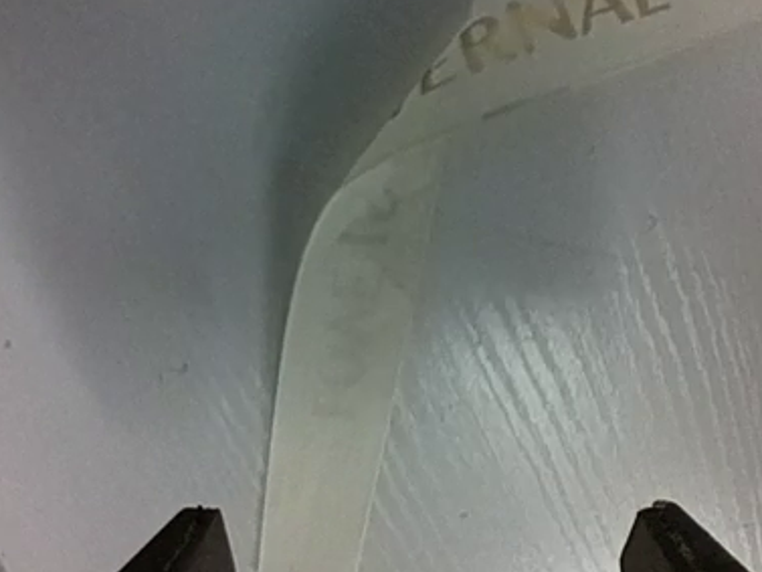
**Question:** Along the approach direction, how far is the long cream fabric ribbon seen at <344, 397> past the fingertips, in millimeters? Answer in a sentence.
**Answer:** The approach depth from the fingertips to the long cream fabric ribbon seen at <344, 397> is about 43 millimeters.

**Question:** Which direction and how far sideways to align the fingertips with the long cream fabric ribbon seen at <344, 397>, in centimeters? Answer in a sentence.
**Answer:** Taken left-right from the claw, the long cream fabric ribbon seen at <344, 397> is located 1.9 centimeters to the left.

